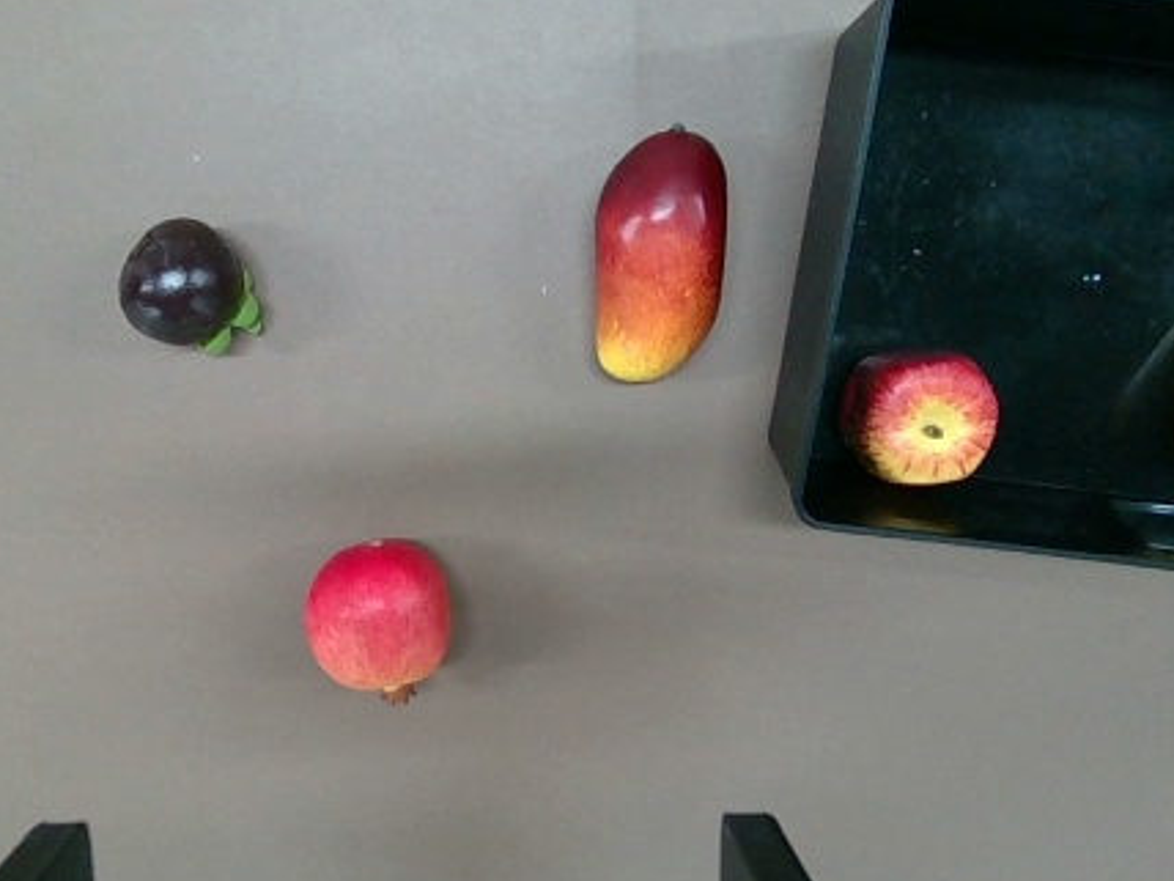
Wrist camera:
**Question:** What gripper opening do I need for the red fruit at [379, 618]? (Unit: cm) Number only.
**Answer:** 7.6

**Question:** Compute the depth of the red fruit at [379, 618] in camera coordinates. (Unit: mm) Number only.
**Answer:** 532

